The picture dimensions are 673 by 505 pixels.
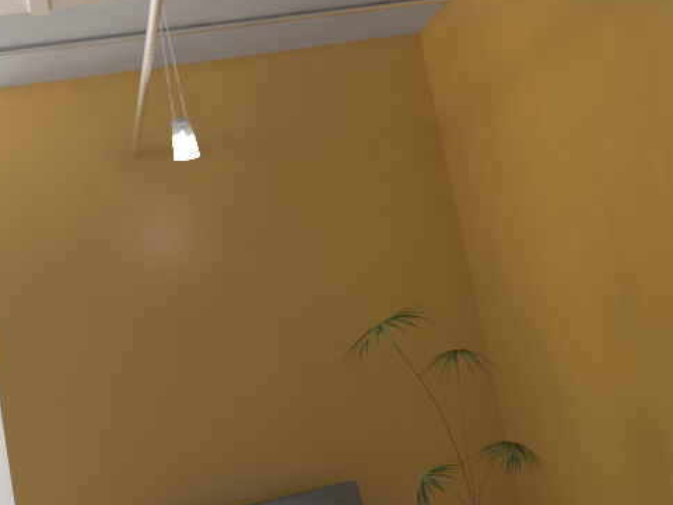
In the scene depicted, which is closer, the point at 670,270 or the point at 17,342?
the point at 670,270

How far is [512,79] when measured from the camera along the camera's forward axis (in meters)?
9.21

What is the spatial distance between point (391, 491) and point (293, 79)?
3.67 meters

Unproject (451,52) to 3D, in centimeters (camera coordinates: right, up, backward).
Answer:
(98, 171, -1050)

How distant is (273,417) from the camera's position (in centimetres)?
1061

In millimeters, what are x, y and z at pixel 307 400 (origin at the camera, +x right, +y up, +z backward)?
(-236, -1239, -10684)

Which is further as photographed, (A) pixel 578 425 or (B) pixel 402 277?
(B) pixel 402 277

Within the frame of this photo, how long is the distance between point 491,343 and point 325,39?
3048mm

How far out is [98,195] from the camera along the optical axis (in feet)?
34.7

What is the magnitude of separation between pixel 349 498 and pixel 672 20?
202 inches

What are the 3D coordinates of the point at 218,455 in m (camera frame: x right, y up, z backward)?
(-0.95, -1.65, -10.49)

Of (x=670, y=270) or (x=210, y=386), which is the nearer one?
(x=670, y=270)

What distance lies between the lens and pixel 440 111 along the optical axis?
36.4 ft

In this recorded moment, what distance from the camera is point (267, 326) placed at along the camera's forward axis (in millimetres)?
10701

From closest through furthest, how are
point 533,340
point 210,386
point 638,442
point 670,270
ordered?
point 670,270
point 638,442
point 533,340
point 210,386

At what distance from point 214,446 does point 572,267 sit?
138 inches

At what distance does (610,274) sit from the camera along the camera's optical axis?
8.13m

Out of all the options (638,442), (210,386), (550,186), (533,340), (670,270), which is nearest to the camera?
(670,270)

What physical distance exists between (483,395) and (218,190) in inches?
115

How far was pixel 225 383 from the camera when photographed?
10579 mm

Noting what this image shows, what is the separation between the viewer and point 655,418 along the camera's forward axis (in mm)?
7884

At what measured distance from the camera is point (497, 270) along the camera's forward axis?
1036 centimetres

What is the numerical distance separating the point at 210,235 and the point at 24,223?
59.1 inches
